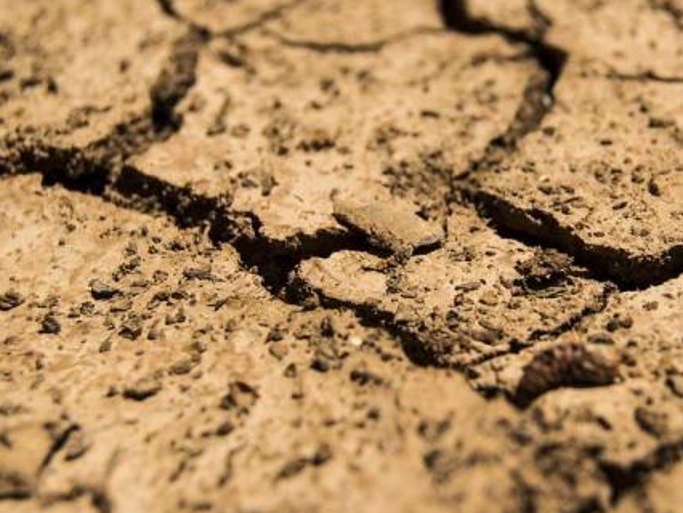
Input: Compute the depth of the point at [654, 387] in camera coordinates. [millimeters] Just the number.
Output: 232
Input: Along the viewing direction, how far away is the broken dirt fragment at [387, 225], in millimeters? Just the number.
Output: 268
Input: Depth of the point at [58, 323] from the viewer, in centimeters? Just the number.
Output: 25.2
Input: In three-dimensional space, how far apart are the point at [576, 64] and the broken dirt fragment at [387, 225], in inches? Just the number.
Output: 2.9
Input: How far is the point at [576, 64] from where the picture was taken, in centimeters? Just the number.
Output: 30.8
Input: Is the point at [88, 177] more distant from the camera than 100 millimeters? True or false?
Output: true
